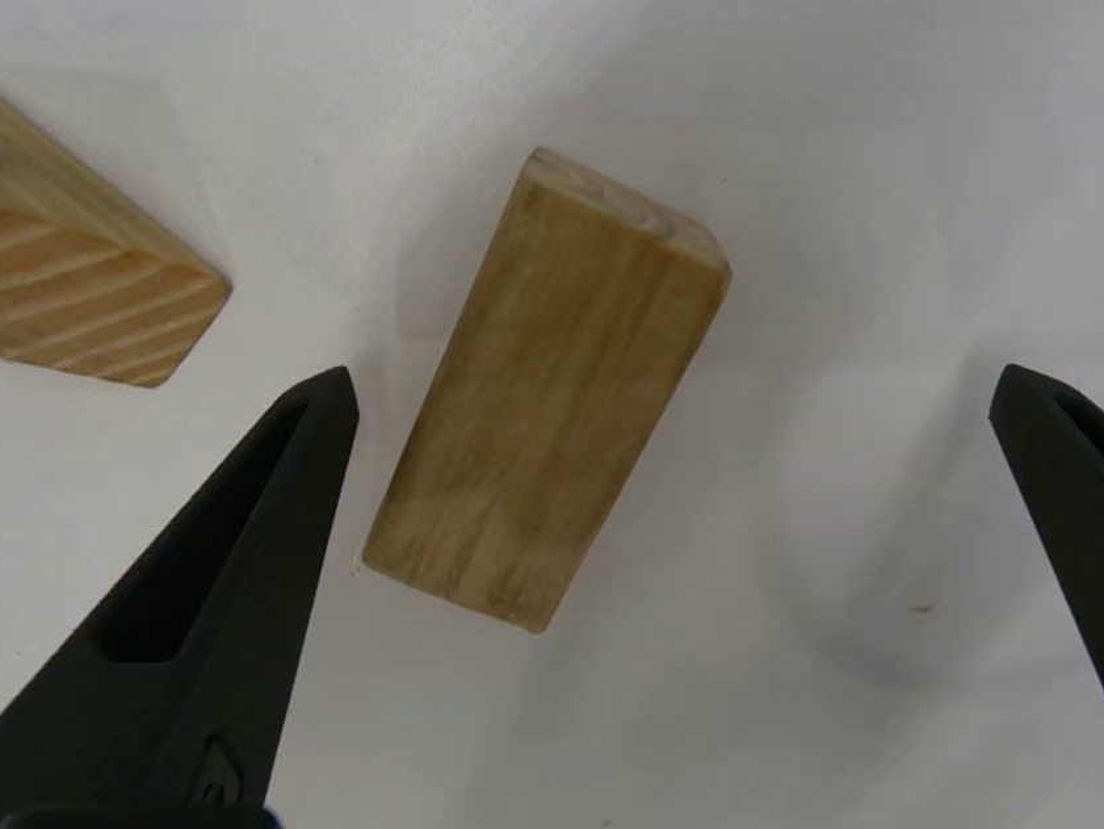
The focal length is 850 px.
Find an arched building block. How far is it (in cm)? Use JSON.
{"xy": [546, 394], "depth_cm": 10.8}
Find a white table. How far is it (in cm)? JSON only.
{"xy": [1086, 143], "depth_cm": 12.6}
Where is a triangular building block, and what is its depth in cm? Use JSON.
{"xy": [34, 260], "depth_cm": 11.2}
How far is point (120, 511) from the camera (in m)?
0.151
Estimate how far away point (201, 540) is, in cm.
8.9
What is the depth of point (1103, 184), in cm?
12.8
